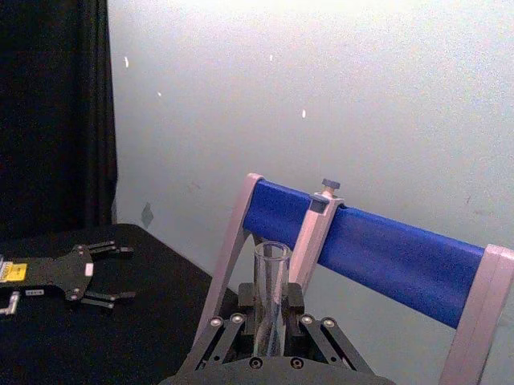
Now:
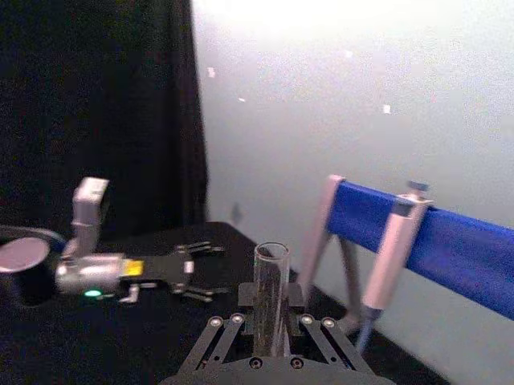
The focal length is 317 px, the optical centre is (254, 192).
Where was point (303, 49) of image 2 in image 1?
[225, 47]
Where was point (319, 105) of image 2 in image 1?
[239, 105]
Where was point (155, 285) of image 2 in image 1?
[43, 292]
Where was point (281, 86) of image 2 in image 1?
[201, 82]
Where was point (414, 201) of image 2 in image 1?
[328, 198]
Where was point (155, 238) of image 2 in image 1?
[49, 242]
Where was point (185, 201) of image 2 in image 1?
[89, 201]
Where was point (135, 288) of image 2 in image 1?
[15, 296]
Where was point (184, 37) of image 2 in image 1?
[95, 19]
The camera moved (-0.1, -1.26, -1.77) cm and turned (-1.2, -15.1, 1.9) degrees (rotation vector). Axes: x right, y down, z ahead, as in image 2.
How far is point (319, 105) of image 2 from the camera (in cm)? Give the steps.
Match in image 1: (239, 105)
Lens distortion: small
Corrected for the turn = (239, 105) rotated by (1.2, 15.1, -1.9) degrees = (321, 95)
Shift in y = 95 - 105 = -10 px
Pixels from centre = 95 - 192 = -97 px
Depth = (focal length · move down - pixels from centre · move ahead) / shift = (317 · (-1.26) - (-97) · (-1.77)) / (-10) = (-399.42 - 171.69) / (-10) = -571.11 / (-10) = 57.1 cm
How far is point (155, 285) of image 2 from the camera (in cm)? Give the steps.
Match in image 1: (43, 292)
Lens distortion: small
Corrected for the turn = (43, 292) rotated by (1.2, 15.1, -1.9) degrees = (151, 278)
Shift in y = 278 - 285 = -7 px, too small to triangulate
Depth ≈ 43.8 cm
